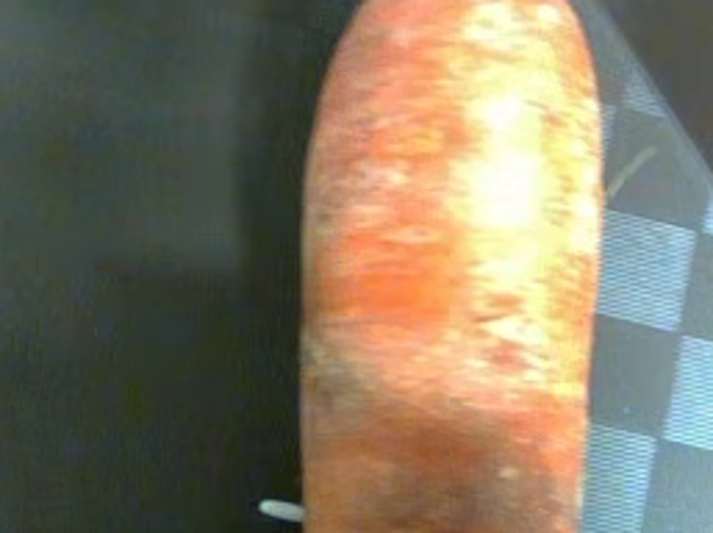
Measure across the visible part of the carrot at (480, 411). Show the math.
Physical span ≈ 2.6 cm
Endpoints: (303, 409), (584, 413)
Span in the image = √((584 - 303)² + (413 - 409)²) = 281 px
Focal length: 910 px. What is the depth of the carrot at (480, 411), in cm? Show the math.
Depth = focal length × physical span / span in the image = 910 × 2.6 / 281 = 8.4 cm
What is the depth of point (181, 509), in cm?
10.1
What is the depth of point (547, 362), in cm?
8.0
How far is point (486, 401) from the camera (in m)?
0.078
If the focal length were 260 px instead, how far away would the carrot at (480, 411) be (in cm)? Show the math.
Depth = focal length × physical span / span in the image = 260 × 2.6 / 281 = 2.4 cm
